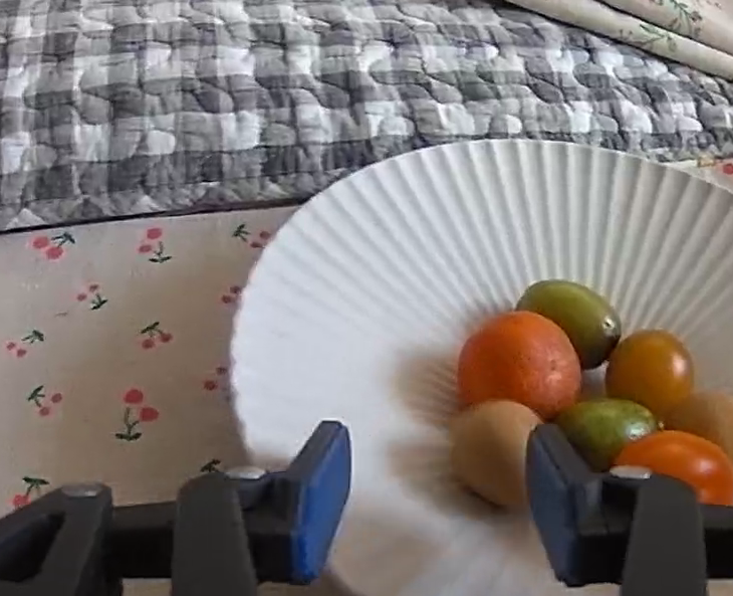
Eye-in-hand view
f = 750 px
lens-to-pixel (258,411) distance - 18.0 cm
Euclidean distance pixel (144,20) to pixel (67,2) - 4.4 cm
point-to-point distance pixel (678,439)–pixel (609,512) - 8.8 cm
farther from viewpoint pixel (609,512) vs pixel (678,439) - Pixel (678,439)
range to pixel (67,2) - 31.4 cm
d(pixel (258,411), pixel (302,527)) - 7.9 cm
